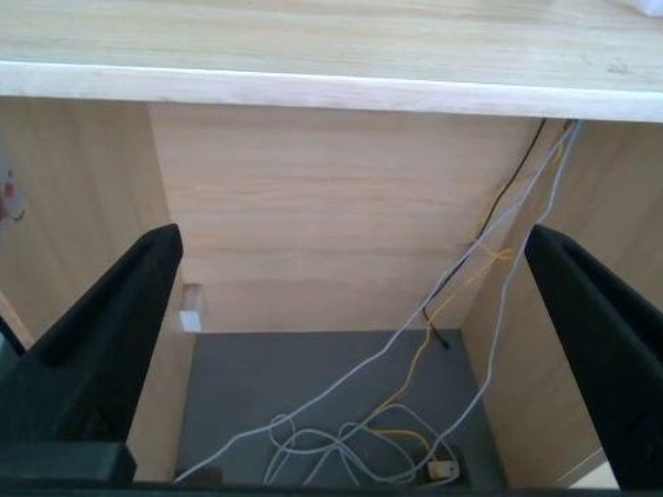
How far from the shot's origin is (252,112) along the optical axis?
0.723 metres

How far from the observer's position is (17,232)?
41.3 cm

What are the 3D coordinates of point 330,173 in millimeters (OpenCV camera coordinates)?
(-3, -133, 830)

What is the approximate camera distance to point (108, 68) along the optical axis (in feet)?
0.805

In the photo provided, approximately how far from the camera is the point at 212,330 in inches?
44.76

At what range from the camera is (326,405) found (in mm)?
1054

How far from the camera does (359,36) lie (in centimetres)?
27.9

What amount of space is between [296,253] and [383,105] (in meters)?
0.711

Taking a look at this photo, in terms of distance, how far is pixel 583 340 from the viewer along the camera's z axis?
0.106 meters

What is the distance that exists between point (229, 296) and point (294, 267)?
175 millimetres

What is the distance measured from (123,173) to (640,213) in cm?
72.3

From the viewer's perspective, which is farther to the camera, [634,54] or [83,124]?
[83,124]

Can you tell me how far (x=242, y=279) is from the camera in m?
1.011

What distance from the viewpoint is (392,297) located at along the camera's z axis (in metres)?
1.119

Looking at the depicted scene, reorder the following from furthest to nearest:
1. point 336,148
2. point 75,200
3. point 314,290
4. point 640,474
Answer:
point 314,290
point 336,148
point 75,200
point 640,474

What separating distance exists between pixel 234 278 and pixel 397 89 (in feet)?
2.627

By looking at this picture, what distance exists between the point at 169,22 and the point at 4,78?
9.5 cm

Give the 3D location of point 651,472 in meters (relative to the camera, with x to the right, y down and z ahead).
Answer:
(0.059, 0.042, 0.084)

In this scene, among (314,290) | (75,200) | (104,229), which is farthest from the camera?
(314,290)

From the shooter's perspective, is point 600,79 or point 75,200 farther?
point 75,200

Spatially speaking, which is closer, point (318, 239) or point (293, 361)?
point (318, 239)

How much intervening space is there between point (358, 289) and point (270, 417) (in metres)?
0.356

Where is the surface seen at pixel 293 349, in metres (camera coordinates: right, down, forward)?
(-0.097, 0.257, 1.130)
